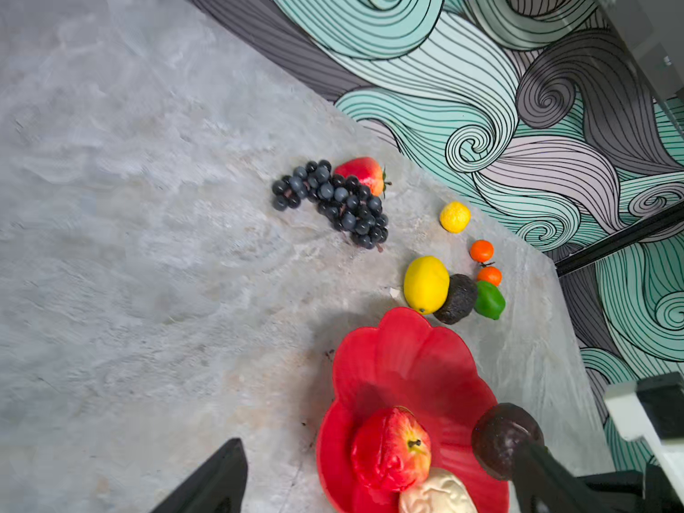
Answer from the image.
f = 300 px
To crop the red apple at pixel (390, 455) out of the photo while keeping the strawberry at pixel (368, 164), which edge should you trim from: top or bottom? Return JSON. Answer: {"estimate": "bottom"}
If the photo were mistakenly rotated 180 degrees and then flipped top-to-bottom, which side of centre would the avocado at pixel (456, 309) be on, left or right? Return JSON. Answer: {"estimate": "left"}
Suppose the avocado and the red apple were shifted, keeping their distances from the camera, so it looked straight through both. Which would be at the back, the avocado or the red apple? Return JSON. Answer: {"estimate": "the avocado"}
